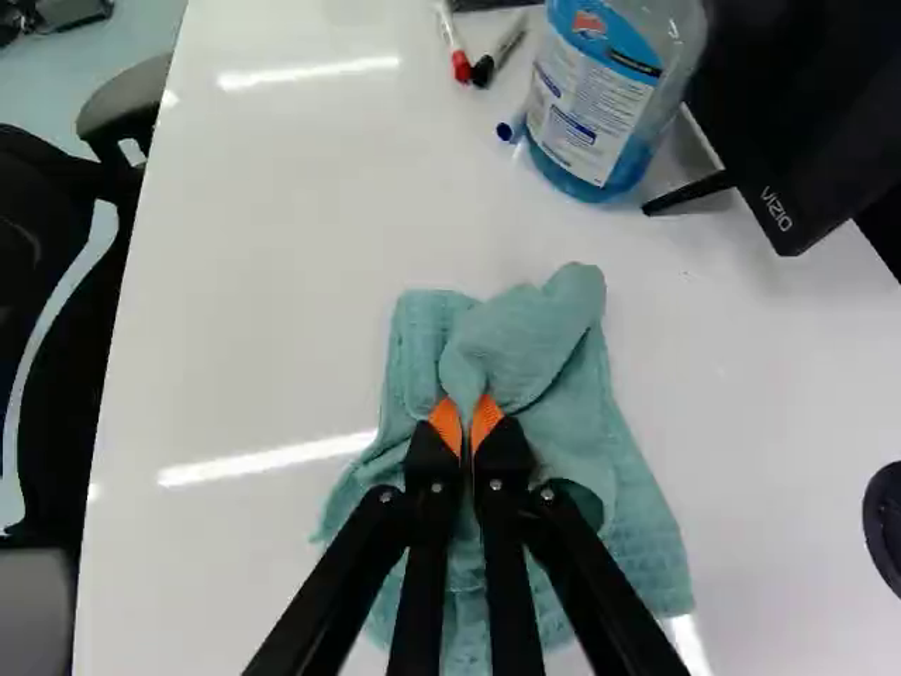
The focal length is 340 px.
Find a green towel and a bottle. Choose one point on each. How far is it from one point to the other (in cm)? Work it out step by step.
Green towel: pixel (530, 348), depth: about 17.4 cm
Bottle: pixel (617, 59), depth: about 18.8 cm
Offset in the image plane: about 17.3 cm
Depth offset = 18.8 - 17.4 = 1.4 cm
Total distance = sqrt(offset in the image plane^2 + depth offset^2) = sqrt(17.3^2 + 1.4^2) = 17.4 cm
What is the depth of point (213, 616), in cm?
17.0
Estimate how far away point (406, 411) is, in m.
0.17
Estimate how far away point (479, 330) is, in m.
0.17
